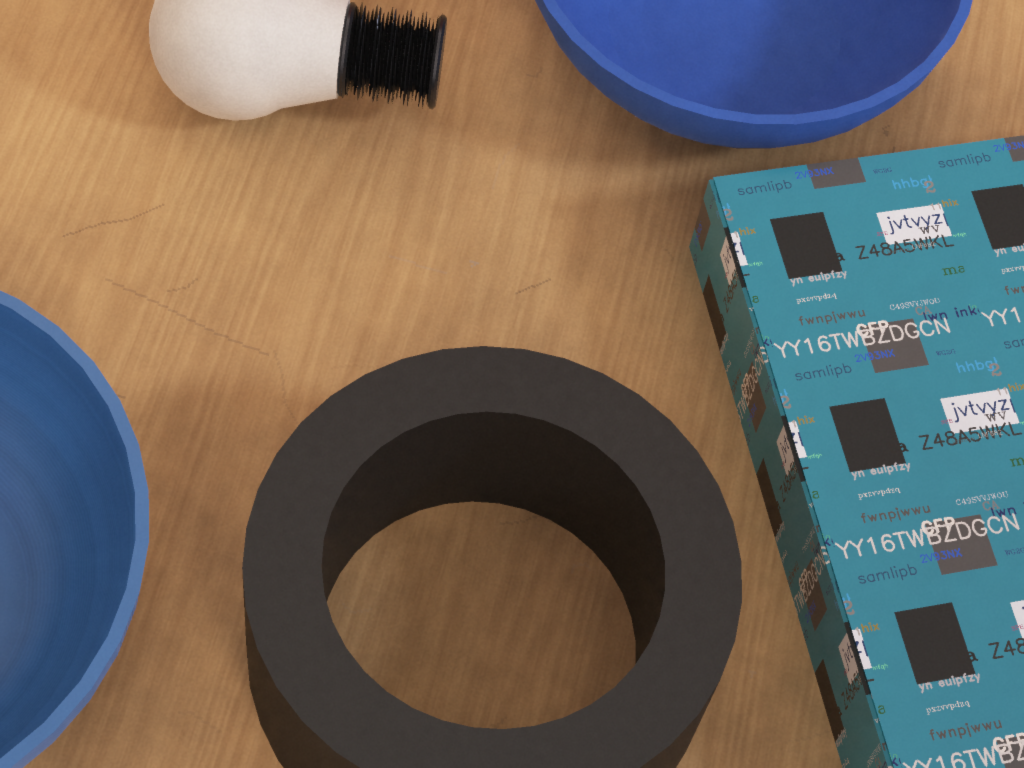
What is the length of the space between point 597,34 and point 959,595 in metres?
0.19

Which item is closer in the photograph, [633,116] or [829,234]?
[829,234]

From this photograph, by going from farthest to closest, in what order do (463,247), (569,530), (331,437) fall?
(463,247), (569,530), (331,437)

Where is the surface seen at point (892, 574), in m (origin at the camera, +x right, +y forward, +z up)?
(0.088, 0.507, -0.044)

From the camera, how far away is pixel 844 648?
0.50m

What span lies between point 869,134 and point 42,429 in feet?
0.79

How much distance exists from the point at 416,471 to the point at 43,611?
93 millimetres

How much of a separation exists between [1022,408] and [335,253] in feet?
0.59

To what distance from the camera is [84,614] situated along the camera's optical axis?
502 mm

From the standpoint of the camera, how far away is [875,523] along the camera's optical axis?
1.681ft

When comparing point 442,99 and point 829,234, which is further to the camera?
point 442,99

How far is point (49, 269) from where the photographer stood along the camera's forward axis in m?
0.56

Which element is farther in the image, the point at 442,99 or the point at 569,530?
the point at 442,99

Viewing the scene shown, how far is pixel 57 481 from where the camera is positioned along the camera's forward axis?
0.52 metres

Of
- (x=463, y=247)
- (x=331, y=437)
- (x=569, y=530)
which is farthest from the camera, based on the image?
(x=463, y=247)

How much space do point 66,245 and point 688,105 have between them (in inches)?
6.46

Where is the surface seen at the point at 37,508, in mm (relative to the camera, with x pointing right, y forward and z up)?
(-113, 522, -30)

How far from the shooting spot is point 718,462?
554mm

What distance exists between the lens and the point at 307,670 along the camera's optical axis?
0.47 metres

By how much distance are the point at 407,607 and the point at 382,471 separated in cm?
4.0

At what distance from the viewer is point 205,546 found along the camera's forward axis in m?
0.53

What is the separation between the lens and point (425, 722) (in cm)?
46.4

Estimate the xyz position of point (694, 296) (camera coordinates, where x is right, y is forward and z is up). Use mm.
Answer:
(48, 577, 23)
